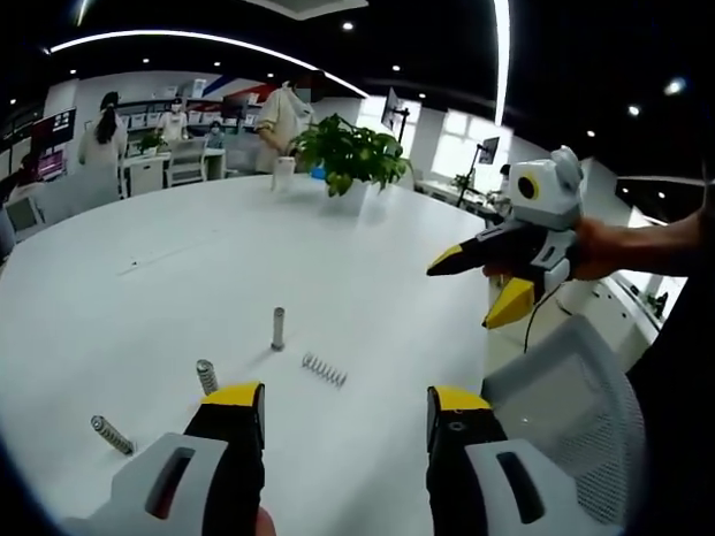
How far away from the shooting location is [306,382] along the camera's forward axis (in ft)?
0.777

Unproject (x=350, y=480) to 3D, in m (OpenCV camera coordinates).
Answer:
(-0.004, 0.182, 0.150)

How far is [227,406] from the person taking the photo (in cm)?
7.2

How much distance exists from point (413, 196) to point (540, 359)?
1533mm

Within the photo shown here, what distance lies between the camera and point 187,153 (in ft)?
6.857

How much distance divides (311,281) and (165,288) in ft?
0.826

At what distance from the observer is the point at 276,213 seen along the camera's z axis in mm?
687

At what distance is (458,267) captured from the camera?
0.809 ft

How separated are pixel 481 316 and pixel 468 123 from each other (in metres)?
5.838

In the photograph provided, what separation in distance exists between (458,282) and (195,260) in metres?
0.569

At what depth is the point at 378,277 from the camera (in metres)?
0.474

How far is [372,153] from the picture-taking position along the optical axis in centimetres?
68.9

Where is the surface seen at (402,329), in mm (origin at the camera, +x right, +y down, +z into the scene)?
(68, 92, 353)

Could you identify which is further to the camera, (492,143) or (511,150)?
(511,150)

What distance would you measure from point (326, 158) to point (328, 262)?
38.6 cm

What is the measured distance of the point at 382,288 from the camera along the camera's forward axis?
1.458ft

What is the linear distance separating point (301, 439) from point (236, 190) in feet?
3.049

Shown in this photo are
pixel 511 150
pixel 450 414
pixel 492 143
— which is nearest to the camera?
pixel 450 414

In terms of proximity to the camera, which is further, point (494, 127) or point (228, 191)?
point (494, 127)

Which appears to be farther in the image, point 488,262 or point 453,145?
point 453,145

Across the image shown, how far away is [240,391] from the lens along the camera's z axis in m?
0.085

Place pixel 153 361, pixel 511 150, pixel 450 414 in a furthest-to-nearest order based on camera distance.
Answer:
pixel 511 150 → pixel 153 361 → pixel 450 414

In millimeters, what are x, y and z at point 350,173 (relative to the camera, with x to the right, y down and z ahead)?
(-20, -298, 724)
